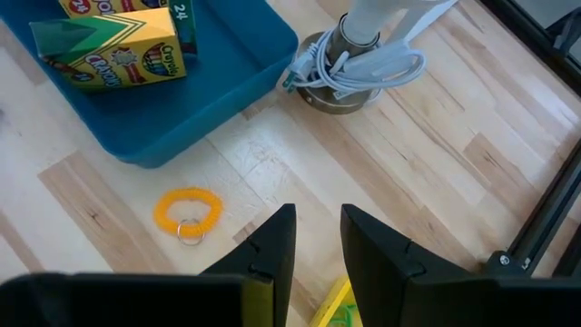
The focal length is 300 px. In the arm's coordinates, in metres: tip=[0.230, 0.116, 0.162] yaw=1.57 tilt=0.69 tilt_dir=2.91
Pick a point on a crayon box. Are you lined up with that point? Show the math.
Crayon box: at (112, 51)
Spot straight below the gripper: (267, 241)
Gap right in the image ≈ -0.133 m
Gap up in the image ≈ 0.139 m
Image right, in the arm's axes = (cos(yaw), sin(yaw)) = (cos(1.57), sin(1.57)) = (0.001, 1.000)
Image up, in the arm's axes = (-sin(yaw), cos(yaw)) = (-1.000, 0.001)
Move = gap right × image right + gap up × image up = -0.133 × (0.001, 1.000) + 0.139 × (-1.000, 0.001) = (-0.139, -0.133) m
Goal = tip + move = (0.230, 0.116) + (-0.139, -0.133) = (0.091, -0.017) m
Distance to move = √((-0.139)² + (-0.133)²) = 0.192 m
Lined up (within 0.02 m)? 0.192 ≥ 0.02, so no
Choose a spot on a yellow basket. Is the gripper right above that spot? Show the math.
Yellow basket: at (339, 298)
Spot straight below the gripper: (267, 241)
Gap right in the image ≈ 0.050 m
Gap up in the image ≈ -0.044 m
Image right, in the arm's axes = (cos(yaw), sin(yaw)) = (cos(1.57), sin(1.57)) = (0.001, 1.000)
Image up, in the arm's axes = (-sin(yaw), cos(yaw)) = (-1.000, 0.001)
Move = gap right × image right + gap up × image up = 0.050 × (0.001, 1.000) + (-0.044) × (-1.000, 0.001) = (0.044, 0.050) m
Goal = tip + move = (0.230, 0.116) + (0.044, 0.050) = (0.274, 0.166) m
Distance to move = √(0.044² + 0.050²) = 0.067 m
Lined up (within 0.02 m)? 0.067 ≥ 0.02, so no
